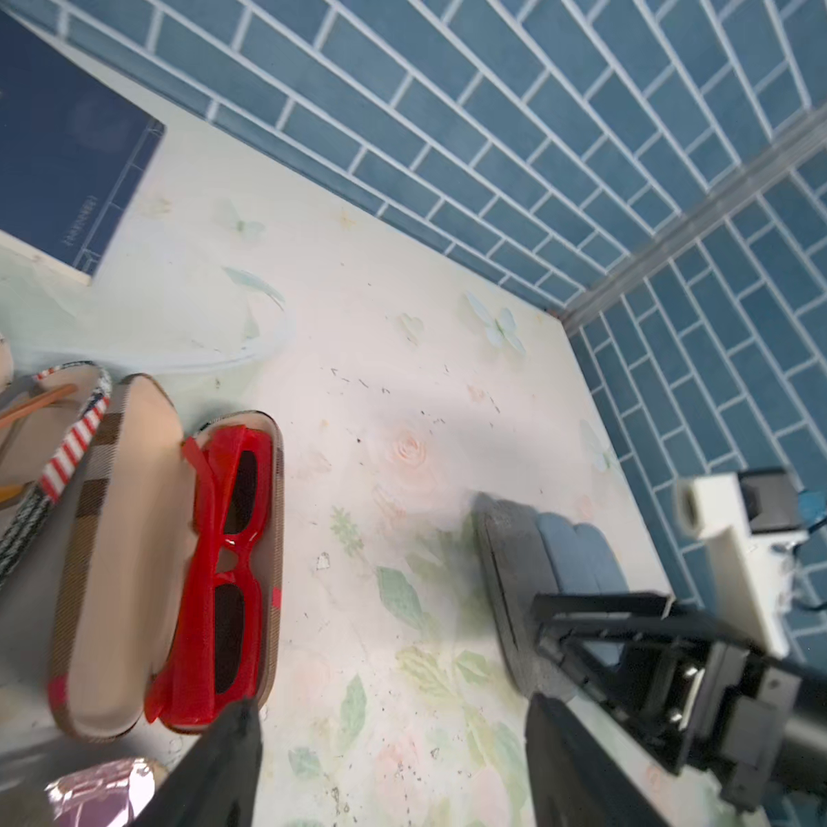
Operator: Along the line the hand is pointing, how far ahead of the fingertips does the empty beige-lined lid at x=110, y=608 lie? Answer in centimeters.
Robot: Around 8 cm.
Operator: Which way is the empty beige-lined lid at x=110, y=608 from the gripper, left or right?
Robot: Left.
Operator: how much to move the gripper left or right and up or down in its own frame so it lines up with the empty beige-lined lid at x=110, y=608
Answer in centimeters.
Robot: Left 12 cm, down 6 cm.
